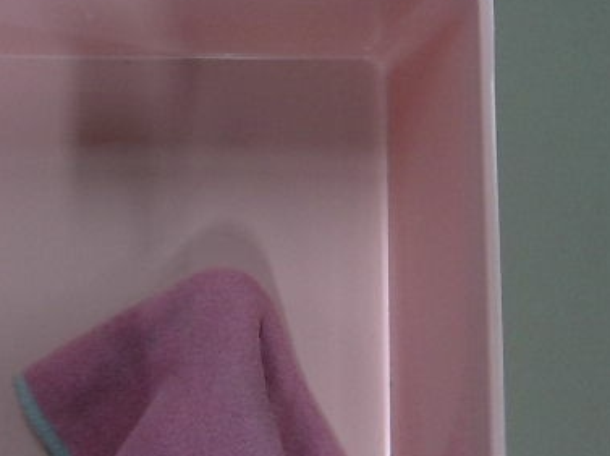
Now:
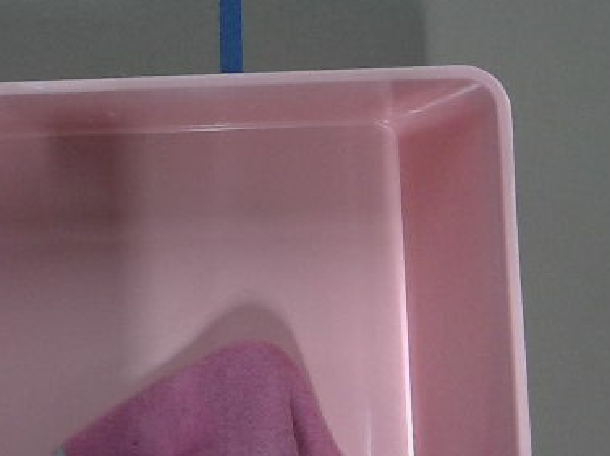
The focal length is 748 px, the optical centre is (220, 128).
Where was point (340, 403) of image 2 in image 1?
[315, 344]
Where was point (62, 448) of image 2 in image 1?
[22, 373]
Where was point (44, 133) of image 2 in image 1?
[26, 52]
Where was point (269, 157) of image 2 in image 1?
[253, 88]
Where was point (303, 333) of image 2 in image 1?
[280, 270]
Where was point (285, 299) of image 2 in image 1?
[263, 234]
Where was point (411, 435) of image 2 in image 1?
[388, 382]
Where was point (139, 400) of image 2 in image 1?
[107, 327]
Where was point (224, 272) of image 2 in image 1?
[201, 202]
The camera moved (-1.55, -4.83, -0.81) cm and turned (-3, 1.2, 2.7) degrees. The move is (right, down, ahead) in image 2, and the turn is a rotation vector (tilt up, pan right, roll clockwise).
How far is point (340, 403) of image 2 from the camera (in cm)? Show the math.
In image 1: (315, 344)
Lens distortion: small
Without the rotation = (315, 344) rotated by (3, -1.2, -2.7) degrees = (307, 297)
Parallax in y = 297 − 403 = -106 px
Pixels from centre = 297 − 128 = 169 px
Depth = (focal length × move down − pixels from centre × move ahead) ÷ parallax = (748 × (-4.83) − 169 × (-0.81)) ÷ (-106) = (-3612.84 − (-136.89)) ÷ (-106) = -3475.95 ÷ (-106) = 32.8 cm
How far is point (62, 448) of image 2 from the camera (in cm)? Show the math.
In image 1: (22, 373)
Lens distortion: small
Without the rotation = (22, 373) rotated by (3, -1.2, -2.7) degrees = (19, 341)
Parallax in y = 341 − 448 = -107 px
Pixels from centre = 341 − 128 = 213 px
Depth = (focal length × move down − pixels from centre × move ahead) ÷ parallax = (748 × (-4.83) − 213 × (-0.81)) ÷ (-107) = (-3612.84 − (-172.53)) ÷ (-107) = -3440.31 ÷ (-107) = 32.2 cm
